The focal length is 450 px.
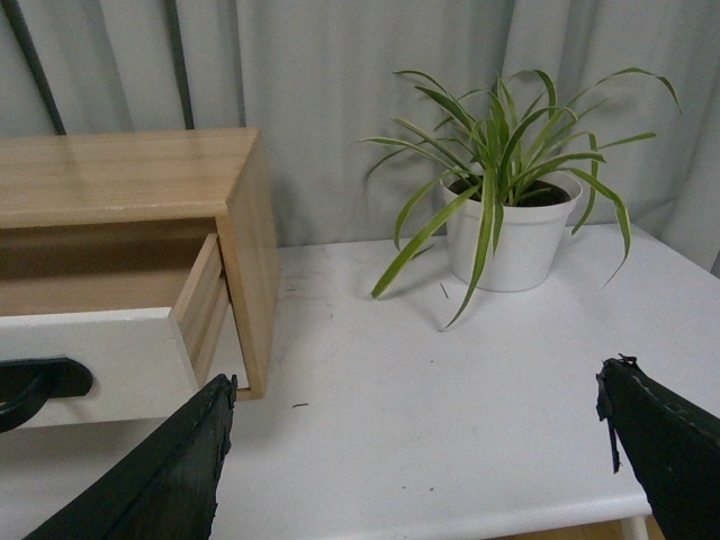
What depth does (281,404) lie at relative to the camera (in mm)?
452

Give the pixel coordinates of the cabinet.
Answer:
(253, 248)

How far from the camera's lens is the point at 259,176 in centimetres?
53.5

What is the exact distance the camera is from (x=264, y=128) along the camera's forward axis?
0.618m

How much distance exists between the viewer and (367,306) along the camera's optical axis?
23.32 inches

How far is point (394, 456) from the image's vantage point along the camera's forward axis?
15.71 inches

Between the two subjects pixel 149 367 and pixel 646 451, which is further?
pixel 149 367

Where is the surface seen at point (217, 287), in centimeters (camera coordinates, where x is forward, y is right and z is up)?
(34.8, -11.1, -0.9)

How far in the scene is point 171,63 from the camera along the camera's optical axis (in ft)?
1.873

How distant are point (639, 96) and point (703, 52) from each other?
9.1 centimetres

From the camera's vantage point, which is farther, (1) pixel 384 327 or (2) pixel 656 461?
(1) pixel 384 327

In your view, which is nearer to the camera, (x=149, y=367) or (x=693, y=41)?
(x=149, y=367)

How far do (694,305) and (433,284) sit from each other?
13.28 inches

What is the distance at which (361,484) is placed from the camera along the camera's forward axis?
37.6cm

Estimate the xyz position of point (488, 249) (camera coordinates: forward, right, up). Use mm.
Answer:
(525, 150, 31)

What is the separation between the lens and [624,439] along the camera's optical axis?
91 millimetres

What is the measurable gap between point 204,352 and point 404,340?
289 millimetres

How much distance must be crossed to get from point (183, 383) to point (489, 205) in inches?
14.93
